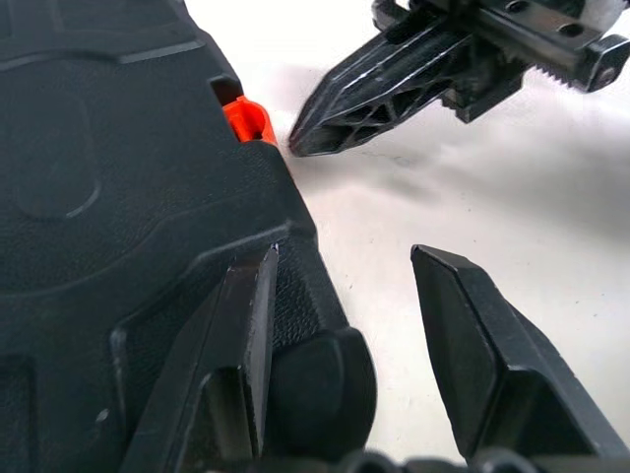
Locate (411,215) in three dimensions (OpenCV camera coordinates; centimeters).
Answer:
(4.4, -1.0, 17.2)

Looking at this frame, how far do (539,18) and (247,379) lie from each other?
5.24 inches

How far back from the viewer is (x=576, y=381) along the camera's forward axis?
6.0 cm

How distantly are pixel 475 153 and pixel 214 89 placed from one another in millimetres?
131

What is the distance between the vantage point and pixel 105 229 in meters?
0.115

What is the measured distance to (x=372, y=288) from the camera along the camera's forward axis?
0.150 metres

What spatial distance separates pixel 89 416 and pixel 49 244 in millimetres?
49

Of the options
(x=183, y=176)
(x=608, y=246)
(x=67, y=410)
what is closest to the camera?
(x=67, y=410)

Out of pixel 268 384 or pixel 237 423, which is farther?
pixel 268 384

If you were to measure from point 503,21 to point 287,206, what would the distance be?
9.1cm

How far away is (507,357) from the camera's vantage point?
62 mm

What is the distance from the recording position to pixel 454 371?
0.077 metres

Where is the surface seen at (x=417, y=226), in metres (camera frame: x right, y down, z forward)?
(0.046, -0.006, 0.169)

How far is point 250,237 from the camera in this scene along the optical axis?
115mm

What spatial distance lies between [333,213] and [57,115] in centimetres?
11.0

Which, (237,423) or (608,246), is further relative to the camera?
(608,246)

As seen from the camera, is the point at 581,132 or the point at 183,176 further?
the point at 581,132

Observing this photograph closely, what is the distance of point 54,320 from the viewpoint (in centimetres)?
9.8

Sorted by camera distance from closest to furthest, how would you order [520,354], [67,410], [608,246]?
1. [520,354]
2. [67,410]
3. [608,246]

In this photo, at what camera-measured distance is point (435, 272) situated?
3.43 inches

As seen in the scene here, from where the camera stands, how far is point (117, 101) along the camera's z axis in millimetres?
143

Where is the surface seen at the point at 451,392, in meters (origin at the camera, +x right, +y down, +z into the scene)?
(0.028, 0.031, 0.078)

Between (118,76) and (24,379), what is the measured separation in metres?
0.113
